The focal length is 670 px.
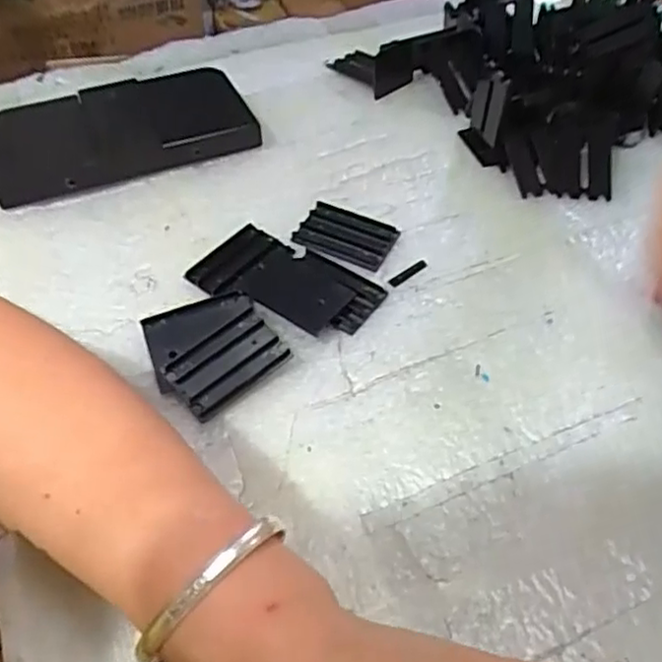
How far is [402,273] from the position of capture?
0.377 metres

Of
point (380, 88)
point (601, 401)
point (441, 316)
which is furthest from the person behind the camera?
point (380, 88)

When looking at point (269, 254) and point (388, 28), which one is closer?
point (269, 254)

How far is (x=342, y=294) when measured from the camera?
1.187 feet

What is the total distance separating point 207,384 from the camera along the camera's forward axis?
1.065 feet

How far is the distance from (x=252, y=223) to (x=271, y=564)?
0.246 metres

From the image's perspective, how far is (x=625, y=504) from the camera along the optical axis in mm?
293

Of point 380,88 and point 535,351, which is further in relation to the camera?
point 380,88

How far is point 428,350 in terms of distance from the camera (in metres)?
0.347

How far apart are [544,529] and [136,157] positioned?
32.9cm

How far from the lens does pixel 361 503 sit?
0.962ft

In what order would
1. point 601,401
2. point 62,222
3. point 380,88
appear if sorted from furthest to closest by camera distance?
point 380,88, point 62,222, point 601,401

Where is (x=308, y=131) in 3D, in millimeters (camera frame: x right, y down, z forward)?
(-15, -139, 468)

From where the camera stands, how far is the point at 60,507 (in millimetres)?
210

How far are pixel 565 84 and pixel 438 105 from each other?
0.302ft

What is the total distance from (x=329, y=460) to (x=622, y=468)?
0.132 m

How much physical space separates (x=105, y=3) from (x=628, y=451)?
135.3cm

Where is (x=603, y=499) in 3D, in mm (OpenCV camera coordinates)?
(119, 74, 294)

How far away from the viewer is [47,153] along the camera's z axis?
42.9cm

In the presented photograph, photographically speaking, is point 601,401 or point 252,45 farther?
point 252,45

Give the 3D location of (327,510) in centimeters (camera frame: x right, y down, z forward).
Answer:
(-0.1, 7.7, 28.9)

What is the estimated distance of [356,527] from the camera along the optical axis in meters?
0.286

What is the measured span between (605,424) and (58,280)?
29.8 centimetres
